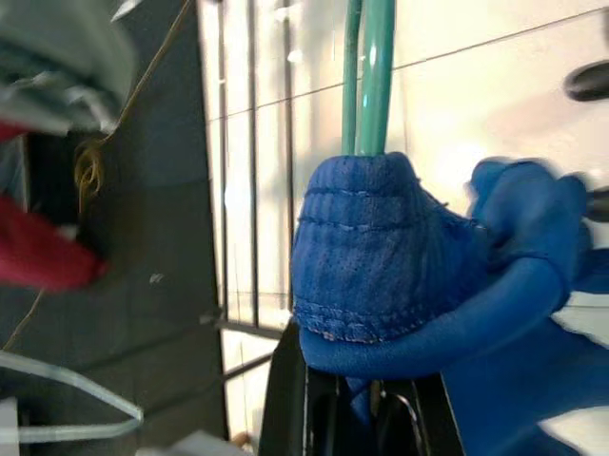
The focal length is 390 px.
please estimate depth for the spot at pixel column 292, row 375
0.069 meters, roughly.
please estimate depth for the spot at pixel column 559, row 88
0.681 meters, roughly.
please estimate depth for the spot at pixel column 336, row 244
0.067 meters, roughly.
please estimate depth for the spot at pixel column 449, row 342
0.069 meters, roughly.
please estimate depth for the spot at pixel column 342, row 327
0.066 meters, roughly.
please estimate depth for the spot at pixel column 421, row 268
0.067 meters, roughly.
